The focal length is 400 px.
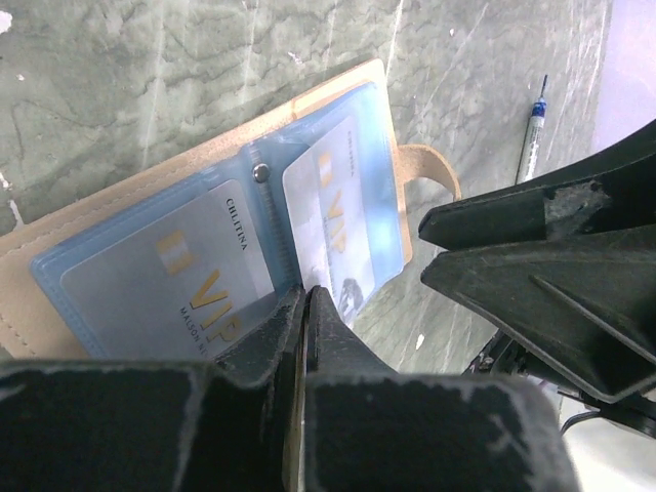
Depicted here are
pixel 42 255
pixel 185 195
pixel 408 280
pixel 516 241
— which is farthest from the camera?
pixel 408 280

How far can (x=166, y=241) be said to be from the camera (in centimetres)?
11.0

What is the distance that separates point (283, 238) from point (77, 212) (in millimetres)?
63

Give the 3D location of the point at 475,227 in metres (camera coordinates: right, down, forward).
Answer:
(0.061, -0.009, 0.165)

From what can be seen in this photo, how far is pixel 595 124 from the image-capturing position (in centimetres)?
50.8

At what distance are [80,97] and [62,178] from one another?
20 mm

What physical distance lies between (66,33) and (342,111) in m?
0.092

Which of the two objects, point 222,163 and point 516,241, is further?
point 516,241

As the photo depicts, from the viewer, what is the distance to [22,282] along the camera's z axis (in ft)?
0.301

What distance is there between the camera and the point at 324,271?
0.511 feet

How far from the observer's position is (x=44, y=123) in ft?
0.303

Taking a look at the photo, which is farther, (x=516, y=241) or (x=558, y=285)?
(x=516, y=241)

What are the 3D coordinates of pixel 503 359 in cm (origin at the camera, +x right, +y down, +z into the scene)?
(16.5, 10.3, 37.2)

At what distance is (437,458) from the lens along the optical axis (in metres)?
0.030

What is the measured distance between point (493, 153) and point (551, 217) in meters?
0.141

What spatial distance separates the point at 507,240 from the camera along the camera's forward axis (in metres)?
0.167

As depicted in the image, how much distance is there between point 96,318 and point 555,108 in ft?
1.335

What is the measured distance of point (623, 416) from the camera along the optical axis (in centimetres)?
33.4

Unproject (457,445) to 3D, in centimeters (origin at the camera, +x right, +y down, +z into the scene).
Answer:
(1.0, 1.5, 3.0)

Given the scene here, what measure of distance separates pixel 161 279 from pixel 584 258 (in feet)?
0.416

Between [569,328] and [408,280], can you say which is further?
[408,280]

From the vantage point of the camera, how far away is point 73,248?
0.311 feet

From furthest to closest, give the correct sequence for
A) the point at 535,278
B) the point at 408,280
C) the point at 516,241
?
the point at 408,280 → the point at 516,241 → the point at 535,278
